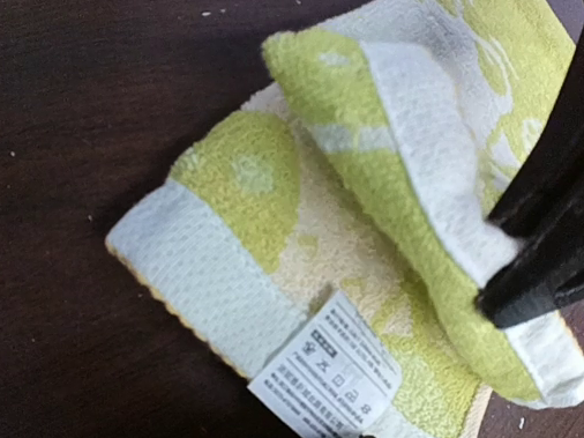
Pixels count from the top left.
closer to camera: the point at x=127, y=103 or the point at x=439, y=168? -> The point at x=439, y=168.
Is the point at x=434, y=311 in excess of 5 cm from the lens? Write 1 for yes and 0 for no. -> 1
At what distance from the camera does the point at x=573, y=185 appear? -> 5.7 cm.
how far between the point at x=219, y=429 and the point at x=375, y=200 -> 6.5 cm.
